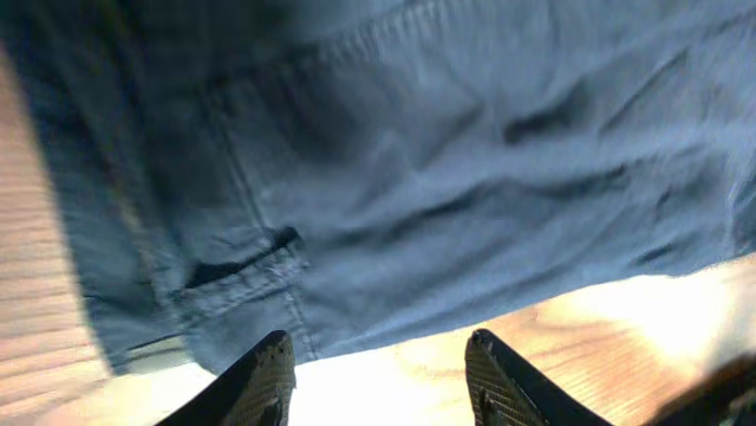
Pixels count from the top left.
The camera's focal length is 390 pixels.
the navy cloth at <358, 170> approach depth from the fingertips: 9.7 cm
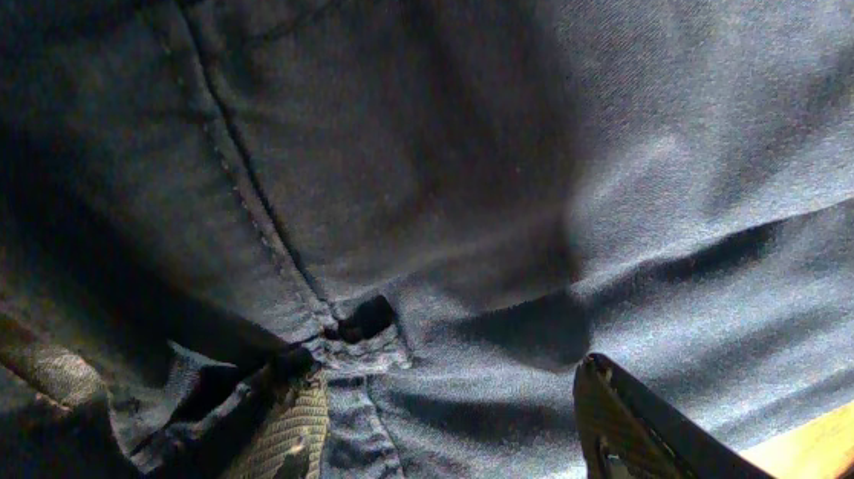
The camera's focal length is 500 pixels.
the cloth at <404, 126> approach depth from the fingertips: 0.7 cm
